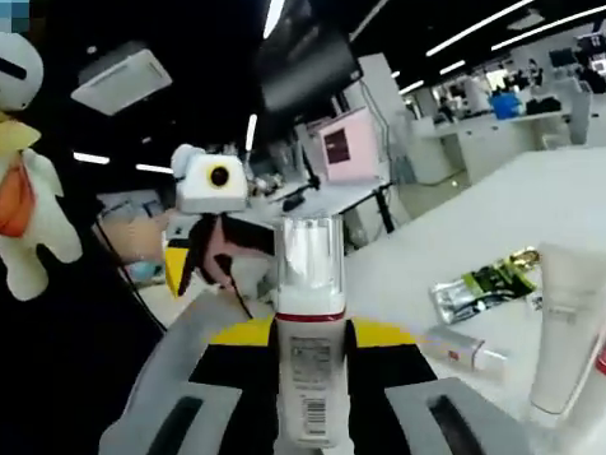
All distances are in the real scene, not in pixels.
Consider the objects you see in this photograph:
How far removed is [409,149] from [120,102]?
3918mm

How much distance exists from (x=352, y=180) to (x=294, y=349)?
869 millimetres

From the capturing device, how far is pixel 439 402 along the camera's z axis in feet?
0.176

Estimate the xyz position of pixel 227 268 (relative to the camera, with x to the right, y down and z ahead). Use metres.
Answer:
(-0.092, 0.051, 0.319)

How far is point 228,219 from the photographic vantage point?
292mm

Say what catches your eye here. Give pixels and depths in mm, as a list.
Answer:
- pump bottle [308, 334]: 102 mm
- small white tube [461, 347]: 254 mm

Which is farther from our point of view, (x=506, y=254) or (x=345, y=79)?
(x=345, y=79)

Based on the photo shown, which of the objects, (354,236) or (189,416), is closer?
(189,416)

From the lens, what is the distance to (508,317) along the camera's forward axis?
0.275 m

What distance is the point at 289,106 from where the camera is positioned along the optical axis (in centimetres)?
92.4

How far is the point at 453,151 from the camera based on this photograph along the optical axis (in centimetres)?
333.6

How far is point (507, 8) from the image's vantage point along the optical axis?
7.996 ft

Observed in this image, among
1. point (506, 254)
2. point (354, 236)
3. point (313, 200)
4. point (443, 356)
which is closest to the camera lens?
point (443, 356)

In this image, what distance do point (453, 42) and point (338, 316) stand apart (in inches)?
241.53

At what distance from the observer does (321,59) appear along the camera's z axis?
653 millimetres

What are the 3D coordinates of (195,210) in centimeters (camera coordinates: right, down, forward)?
(-11.7, -1.6, 27.7)

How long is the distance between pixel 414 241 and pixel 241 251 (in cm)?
49.3

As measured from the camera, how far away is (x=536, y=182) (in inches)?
22.55
